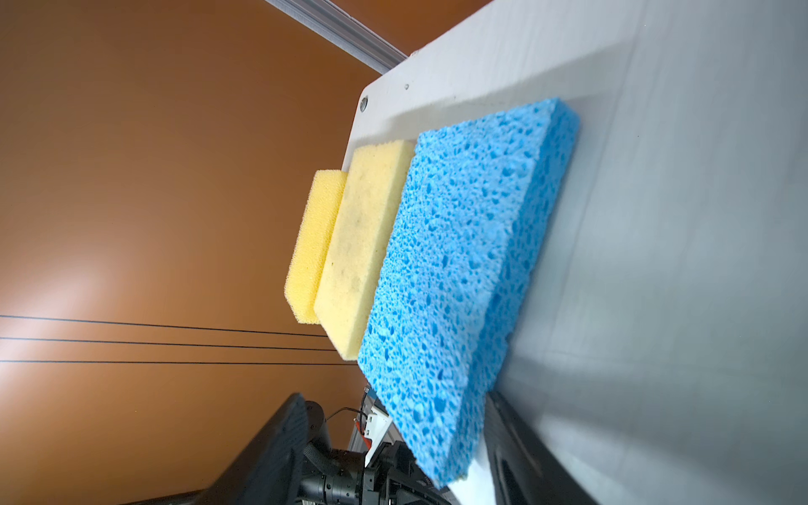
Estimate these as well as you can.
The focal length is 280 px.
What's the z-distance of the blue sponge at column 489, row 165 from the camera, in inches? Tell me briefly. The distance from the camera to the blue sponge at column 489, row 165 is 4.0 in.
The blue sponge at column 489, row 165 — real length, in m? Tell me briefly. At full length, the blue sponge at column 489, row 165 measures close to 0.118 m.
